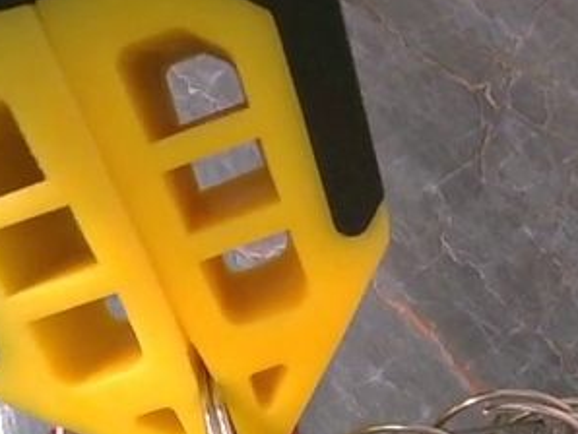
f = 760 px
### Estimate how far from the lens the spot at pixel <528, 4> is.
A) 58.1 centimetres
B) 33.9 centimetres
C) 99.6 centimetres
B

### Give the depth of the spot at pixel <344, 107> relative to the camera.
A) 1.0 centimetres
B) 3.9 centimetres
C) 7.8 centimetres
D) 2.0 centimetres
C

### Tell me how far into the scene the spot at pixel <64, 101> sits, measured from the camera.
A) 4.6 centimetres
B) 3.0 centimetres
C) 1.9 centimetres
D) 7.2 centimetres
D

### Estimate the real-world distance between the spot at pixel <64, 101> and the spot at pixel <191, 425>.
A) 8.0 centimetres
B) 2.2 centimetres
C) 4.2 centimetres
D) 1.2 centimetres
C

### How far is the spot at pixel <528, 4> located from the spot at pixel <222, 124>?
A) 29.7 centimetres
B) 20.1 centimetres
A

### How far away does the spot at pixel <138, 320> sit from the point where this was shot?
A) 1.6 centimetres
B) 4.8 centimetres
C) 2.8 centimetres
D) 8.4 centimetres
D

